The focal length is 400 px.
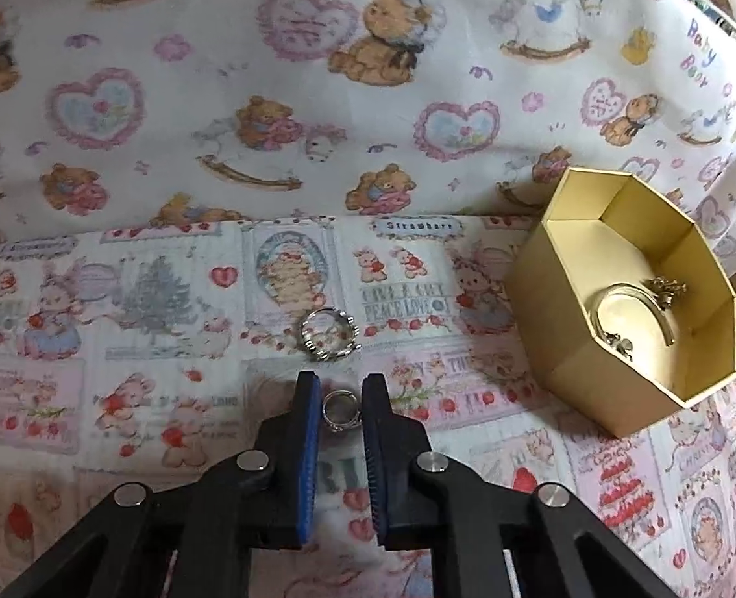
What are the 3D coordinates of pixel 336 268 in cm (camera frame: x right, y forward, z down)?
(-1.2, 15.8, -1.2)

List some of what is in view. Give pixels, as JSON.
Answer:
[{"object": "larger beaded ring", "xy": [330, 334]}, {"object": "small ring", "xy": [339, 410]}]

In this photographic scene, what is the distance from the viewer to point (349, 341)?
14.3 cm

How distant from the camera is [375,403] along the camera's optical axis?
0.107 meters

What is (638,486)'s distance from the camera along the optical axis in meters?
0.131

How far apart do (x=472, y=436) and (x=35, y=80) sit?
0.191m

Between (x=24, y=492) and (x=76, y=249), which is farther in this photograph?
(x=76, y=249)

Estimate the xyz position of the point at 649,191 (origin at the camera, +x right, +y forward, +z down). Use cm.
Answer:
(15.5, 17.2, -5.5)

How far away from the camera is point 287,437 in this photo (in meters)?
0.091

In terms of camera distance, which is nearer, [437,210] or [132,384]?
[132,384]

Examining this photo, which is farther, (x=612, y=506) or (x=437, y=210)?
(x=437, y=210)

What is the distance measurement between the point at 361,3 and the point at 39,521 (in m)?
0.192

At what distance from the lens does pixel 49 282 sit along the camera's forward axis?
124 millimetres

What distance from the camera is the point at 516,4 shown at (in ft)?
0.318

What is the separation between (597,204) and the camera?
0.627 ft

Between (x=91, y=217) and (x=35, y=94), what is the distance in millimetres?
64

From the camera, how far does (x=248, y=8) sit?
86mm

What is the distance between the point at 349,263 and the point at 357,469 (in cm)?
7.9
